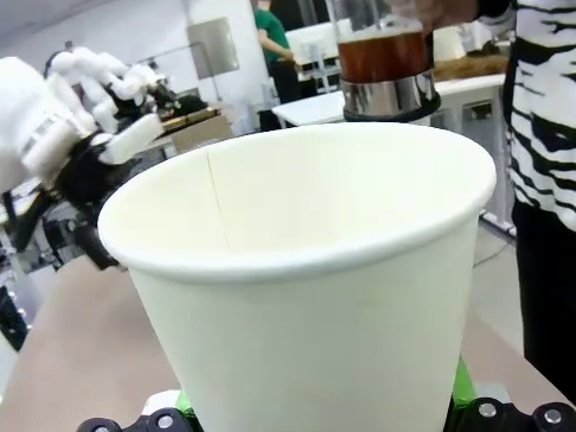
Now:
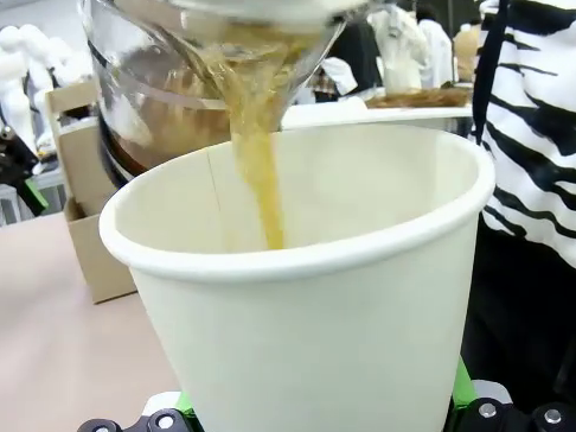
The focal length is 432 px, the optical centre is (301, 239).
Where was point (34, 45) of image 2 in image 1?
[88, 65]
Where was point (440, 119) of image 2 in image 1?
[487, 88]
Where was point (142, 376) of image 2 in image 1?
hidden
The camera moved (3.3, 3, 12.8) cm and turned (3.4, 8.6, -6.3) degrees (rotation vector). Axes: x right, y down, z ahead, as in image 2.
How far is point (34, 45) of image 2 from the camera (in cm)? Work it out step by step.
In image 1: (88, 65)
Lens distortion: too large to triangulate
Estimated depth ~ 166.8 cm
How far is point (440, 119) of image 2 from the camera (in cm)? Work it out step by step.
In image 1: (487, 88)
Lens distortion: too large to triangulate
Estimated depth ~ 159.7 cm
